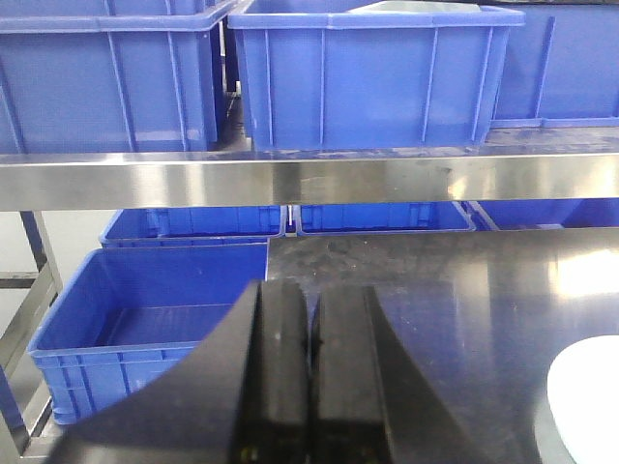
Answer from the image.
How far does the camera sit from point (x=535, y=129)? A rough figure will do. 712 mm
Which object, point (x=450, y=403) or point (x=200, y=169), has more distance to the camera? Point (x=200, y=169)
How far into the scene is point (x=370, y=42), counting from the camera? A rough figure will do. 567 mm
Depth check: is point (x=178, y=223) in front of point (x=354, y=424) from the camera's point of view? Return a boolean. False
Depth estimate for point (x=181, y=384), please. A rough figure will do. 73 mm
